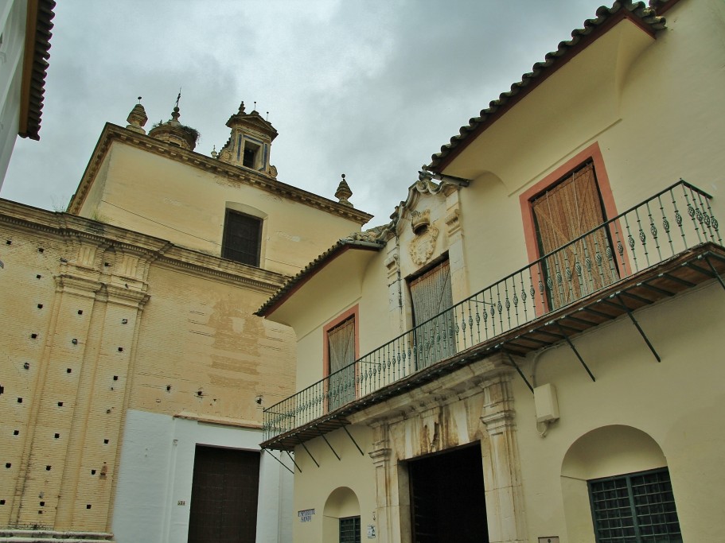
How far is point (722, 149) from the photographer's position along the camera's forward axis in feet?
22.7

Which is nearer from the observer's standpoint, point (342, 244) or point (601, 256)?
point (601, 256)

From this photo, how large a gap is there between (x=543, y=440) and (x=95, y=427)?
39.9 ft

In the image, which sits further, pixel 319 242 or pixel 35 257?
pixel 319 242

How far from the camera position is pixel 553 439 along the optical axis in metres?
7.79

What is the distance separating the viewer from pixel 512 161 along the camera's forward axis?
9.54 meters

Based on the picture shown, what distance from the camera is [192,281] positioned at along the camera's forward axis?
64.1 feet

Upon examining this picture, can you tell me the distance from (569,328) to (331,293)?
6.99 meters

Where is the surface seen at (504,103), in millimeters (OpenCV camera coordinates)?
(1884, -2221, 8647)

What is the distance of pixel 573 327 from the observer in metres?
7.61

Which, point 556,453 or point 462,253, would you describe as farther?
point 462,253

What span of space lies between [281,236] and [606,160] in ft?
50.4

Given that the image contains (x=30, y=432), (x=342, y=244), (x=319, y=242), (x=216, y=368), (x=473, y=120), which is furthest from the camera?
(x=319, y=242)

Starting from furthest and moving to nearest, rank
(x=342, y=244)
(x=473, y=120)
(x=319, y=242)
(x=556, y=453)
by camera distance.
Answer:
(x=319, y=242) > (x=342, y=244) > (x=473, y=120) > (x=556, y=453)

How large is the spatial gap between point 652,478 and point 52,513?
43.8ft

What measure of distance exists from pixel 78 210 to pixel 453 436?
17.9 meters

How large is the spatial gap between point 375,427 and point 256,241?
40.6 feet

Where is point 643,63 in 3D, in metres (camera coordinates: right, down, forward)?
(3.45, -2.55, 8.02)

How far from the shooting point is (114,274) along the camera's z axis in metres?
18.0

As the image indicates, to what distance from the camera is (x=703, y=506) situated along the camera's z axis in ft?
19.8

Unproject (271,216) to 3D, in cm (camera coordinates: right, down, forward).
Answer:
(-313, -190, 2267)

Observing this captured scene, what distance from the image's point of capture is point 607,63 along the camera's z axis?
792cm

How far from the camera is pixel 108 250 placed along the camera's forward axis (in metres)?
18.3
